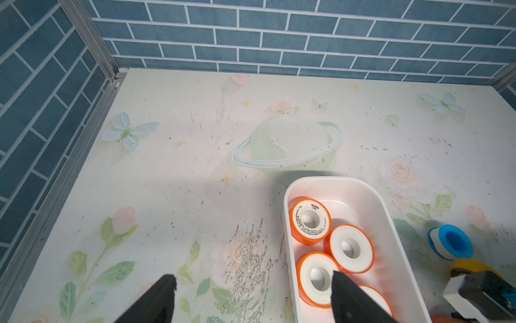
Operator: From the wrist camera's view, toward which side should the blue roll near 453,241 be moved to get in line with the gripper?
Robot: Left
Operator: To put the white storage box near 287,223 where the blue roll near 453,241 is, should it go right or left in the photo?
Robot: Right
